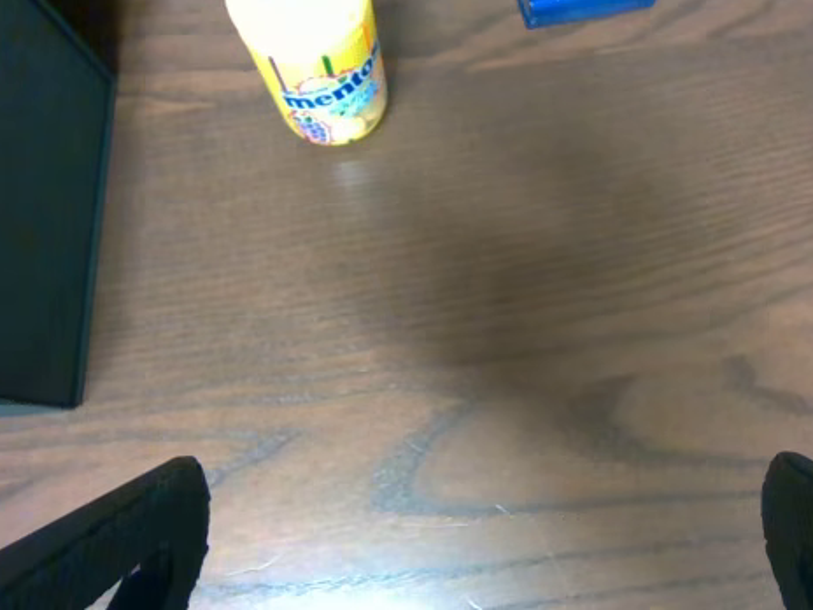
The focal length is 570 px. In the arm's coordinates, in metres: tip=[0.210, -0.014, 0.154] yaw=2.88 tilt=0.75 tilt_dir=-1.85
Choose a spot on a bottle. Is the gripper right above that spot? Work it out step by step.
Bottle: pixel (303, 23)
Going straight down, the gripper lands at: (469, 488)
Error right in the picture: about -0.067 m
Error up in the picture: about 0.169 m
Picture right, in the arm's axes = (cos(yaw), sin(yaw)) = (cos(2.88), sin(2.88)) = (-0.966, 0.259)
Picture up, in the arm's axes = (-sin(yaw), cos(yaw)) = (-0.259, -0.966)
Move = error right * picture right + error up * picture up = -0.067 * (-0.966, 0.259) + 0.169 * (-0.259, -0.966) = (0.021, -0.181) m
Goal = tip + move = (0.210, -0.014) + (0.021, -0.181) = (0.231, -0.195) m
Length of the move = sqrt(0.021^2 + (-0.181)^2) = 0.182 m
Lined up (within 0.02 m)? 0.182 >= 0.02, so no
